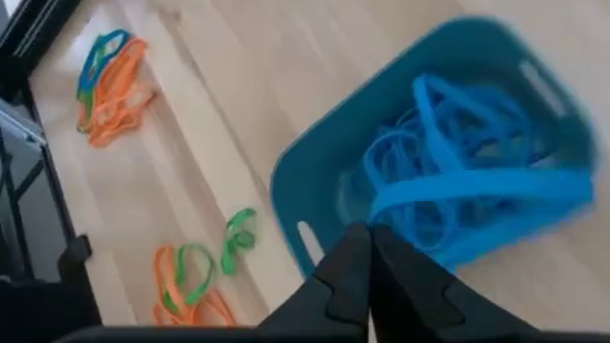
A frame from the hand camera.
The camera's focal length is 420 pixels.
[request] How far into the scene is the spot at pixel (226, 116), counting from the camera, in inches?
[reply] 14.0 in.
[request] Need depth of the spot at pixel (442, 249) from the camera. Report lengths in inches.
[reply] 8.3 in.
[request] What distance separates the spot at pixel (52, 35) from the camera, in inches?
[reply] 20.9 in.
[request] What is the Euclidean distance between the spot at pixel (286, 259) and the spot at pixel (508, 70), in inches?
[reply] 7.6 in.
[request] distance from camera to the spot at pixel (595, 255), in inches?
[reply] 8.0 in.
